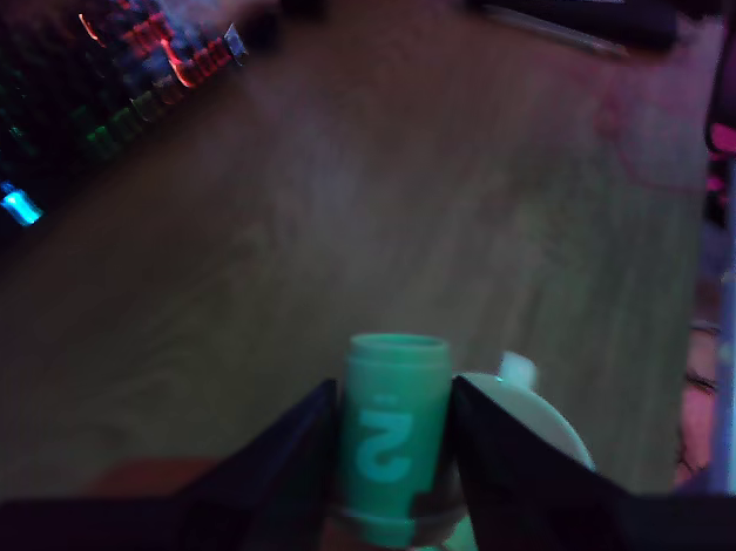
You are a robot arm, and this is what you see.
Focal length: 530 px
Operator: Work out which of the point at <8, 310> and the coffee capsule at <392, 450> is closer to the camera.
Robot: coffee capsule at <392, 450>
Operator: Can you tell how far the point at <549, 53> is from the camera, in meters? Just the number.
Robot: 0.514
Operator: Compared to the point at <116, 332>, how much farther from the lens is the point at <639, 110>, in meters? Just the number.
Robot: 0.153
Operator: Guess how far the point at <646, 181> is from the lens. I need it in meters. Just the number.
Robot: 0.415
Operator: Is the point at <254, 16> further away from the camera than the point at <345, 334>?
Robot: Yep.
